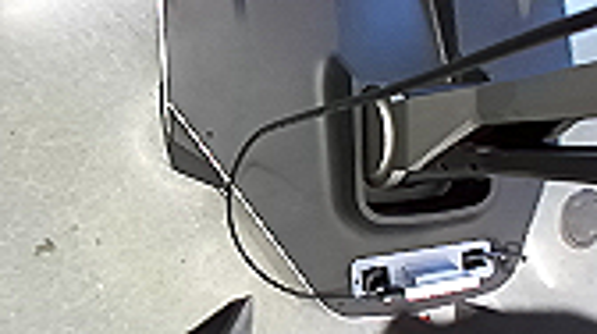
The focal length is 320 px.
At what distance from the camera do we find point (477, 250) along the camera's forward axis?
1.578ft

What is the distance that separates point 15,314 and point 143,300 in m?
0.225

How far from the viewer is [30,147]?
2.005ft

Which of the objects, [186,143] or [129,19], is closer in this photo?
[186,143]

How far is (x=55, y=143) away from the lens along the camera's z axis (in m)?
0.622

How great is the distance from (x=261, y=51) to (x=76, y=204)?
49.8 centimetres

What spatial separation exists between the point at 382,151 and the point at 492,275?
0.283m

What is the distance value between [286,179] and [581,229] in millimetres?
1054

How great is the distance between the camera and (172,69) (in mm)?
390

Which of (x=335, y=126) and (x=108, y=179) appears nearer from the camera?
(x=335, y=126)

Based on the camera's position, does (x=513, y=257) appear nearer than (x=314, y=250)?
No

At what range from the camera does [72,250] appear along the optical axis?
0.633 meters

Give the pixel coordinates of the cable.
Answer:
(229, 204)

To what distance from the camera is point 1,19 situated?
1.935 ft

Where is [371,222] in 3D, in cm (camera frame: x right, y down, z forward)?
(9.3, 7.0, 41.1)

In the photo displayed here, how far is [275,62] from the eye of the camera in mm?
418

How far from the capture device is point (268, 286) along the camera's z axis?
2.317ft

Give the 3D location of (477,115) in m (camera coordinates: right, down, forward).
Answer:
(0.144, -0.042, 0.260)
